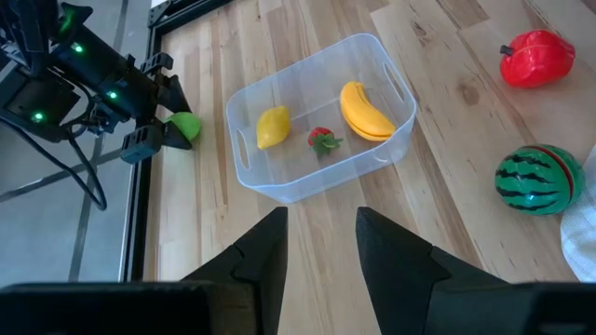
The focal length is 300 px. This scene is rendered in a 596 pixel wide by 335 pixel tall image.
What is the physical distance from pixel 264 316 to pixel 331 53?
0.34m

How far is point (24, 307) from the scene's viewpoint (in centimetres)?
3.5

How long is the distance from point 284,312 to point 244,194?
0.501ft

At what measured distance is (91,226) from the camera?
1790 mm

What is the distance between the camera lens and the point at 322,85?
1.313 ft

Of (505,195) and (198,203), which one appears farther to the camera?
(198,203)

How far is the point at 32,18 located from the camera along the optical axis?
0.943 ft

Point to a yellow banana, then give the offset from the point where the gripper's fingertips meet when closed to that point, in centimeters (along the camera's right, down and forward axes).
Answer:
[363, 111], offset (6.2, -8.7, 23.4)

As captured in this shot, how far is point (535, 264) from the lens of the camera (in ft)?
0.86

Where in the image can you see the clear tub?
[390, 75]

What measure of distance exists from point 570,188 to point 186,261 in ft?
1.33

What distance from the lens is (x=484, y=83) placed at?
0.35 meters

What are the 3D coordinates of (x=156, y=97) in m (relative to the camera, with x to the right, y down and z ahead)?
(-0.190, -0.097, 0.397)

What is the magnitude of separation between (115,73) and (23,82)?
0.08m

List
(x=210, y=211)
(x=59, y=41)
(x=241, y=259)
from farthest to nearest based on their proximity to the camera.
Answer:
1. (x=210, y=211)
2. (x=59, y=41)
3. (x=241, y=259)

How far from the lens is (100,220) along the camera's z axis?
178.8cm

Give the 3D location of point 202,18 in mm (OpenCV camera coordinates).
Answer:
(-205, -319, 626)

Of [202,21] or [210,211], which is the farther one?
[202,21]

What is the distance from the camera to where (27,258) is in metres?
1.87

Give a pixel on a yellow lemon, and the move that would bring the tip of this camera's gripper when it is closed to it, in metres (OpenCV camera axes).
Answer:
(272,126), offset (-0.047, -0.077, 0.289)
